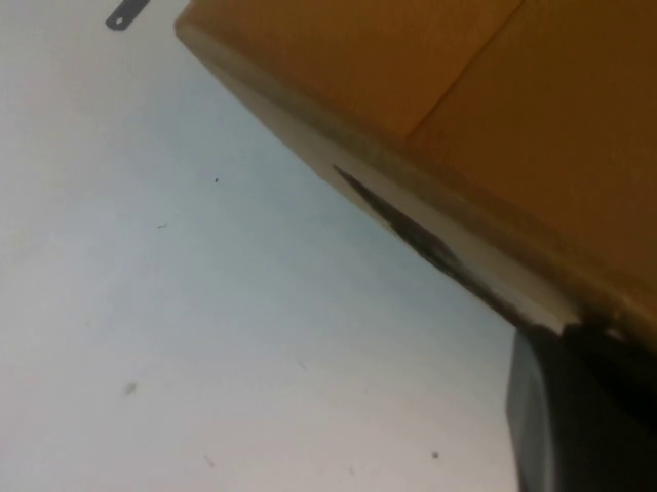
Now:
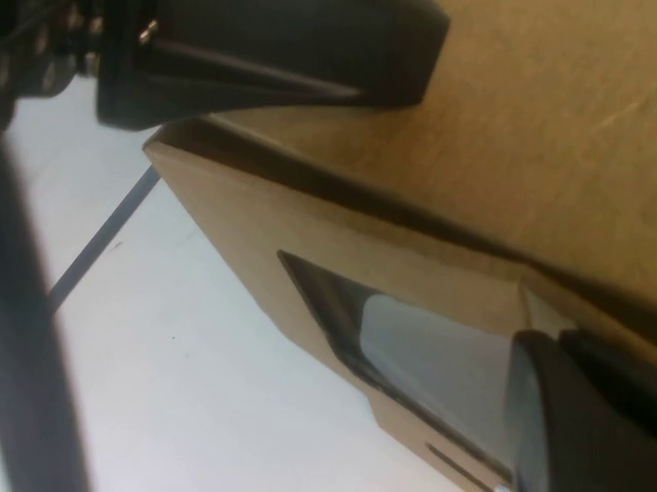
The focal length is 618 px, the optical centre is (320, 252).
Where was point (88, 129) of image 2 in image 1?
out of view
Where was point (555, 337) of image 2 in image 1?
on the gripper
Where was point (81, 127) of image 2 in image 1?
out of view
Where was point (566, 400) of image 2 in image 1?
on the gripper
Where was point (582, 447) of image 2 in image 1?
on the gripper
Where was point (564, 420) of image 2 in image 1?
on the gripper
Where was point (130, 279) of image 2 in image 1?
out of view
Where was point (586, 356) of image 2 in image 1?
on the gripper
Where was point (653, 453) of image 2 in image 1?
on the gripper
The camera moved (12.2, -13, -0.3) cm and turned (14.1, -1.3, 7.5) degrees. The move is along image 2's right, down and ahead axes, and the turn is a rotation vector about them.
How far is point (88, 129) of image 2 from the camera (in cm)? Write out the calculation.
In image 1: out of view, so can't triangulate
Depth by eye ~ 82.7 cm
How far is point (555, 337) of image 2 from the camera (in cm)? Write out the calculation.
In image 1: it moves with the camera, so can't triangulate
Depth by eye ~ 11.6 cm
